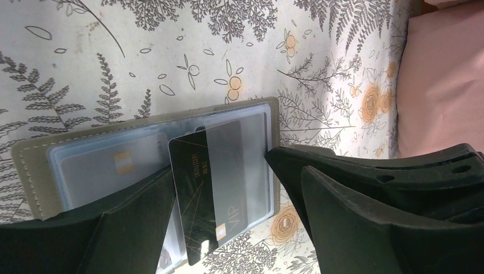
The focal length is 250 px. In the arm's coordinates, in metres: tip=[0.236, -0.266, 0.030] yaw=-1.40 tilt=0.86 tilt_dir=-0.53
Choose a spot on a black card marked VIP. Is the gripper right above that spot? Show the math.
Black card marked VIP: pixel (194, 189)
Going straight down, the gripper lands at: (225, 162)
Gap right in the image: about -0.023 m
Gap up in the image: about -0.011 m
Image right, in the arm's axes = (cos(yaw), sin(yaw)) = (cos(-1.40), sin(-1.40)) = (0.170, -0.985)
Image up, in the arm's axes = (-sin(yaw), cos(yaw)) = (0.985, 0.170)
Move = gap right * image right + gap up * image up = -0.023 * (0.170, -0.985) + (-0.011) * (0.985, 0.170) = (-0.015, 0.021) m
Target = tip + move = (0.236, -0.266) + (-0.015, 0.021) = (0.221, -0.245) m
Distance to move = sqrt((-0.015)^2 + 0.021^2) = 0.026 m
Lined up (within 0.02 m)? 0.026 >= 0.02, so no
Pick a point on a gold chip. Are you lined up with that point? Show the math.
Gold chip: pixel (124, 162)
Going straight down, the gripper lands at: (225, 162)
Gap right in the image: about -0.059 m
Gap up in the image: about 0.011 m
Image right, in the arm's axes = (cos(yaw), sin(yaw)) = (cos(-1.40), sin(-1.40)) = (0.170, -0.985)
Image up, in the arm's axes = (-sin(yaw), cos(yaw)) = (0.985, 0.170)
Move = gap right * image right + gap up * image up = -0.059 * (0.170, -0.985) + 0.011 * (0.985, 0.170) = (0.001, 0.060) m
Target = tip + move = (0.236, -0.266) + (0.001, 0.060) = (0.237, -0.206) m
Distance to move = sqrt(0.001^2 + 0.060^2) = 0.060 m
Lined up (within 0.02 m)? 0.060 >= 0.02, so no
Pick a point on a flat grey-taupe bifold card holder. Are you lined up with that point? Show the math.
Flat grey-taupe bifold card holder: pixel (28, 171)
Going straight down, the gripper lands at: (225, 162)
Gap right in the image: about -0.098 m
Gap up in the image: about 0.014 m (as if seen from straight overhead; perspective puts the point's pixel below the landing spot)
Image right, in the arm's axes = (cos(yaw), sin(yaw)) = (cos(-1.40), sin(-1.40)) = (0.170, -0.985)
Image up, in the arm's axes = (-sin(yaw), cos(yaw)) = (0.985, 0.170)
Move = gap right * image right + gap up * image up = -0.098 * (0.170, -0.985) + 0.014 * (0.985, 0.170) = (-0.003, 0.099) m
Target = tip + move = (0.236, -0.266) + (-0.003, 0.099) = (0.233, -0.167) m
Distance to move = sqrt((-0.003)^2 + 0.099^2) = 0.099 m
Lined up (within 0.02 m)? 0.099 >= 0.02, so no
